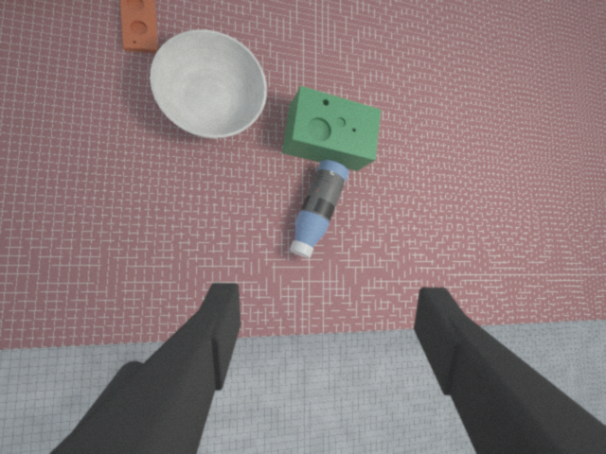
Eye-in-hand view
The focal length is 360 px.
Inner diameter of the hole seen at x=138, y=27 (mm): 21
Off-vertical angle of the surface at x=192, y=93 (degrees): 89
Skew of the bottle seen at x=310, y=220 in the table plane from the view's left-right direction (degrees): 67
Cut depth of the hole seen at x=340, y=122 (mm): 5
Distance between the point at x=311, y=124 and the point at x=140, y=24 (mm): 267
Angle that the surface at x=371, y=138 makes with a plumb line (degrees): 90
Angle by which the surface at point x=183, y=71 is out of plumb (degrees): 51
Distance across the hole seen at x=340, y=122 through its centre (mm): 14
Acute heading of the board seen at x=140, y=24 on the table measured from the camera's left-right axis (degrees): 84
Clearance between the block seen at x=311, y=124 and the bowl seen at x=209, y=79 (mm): 41
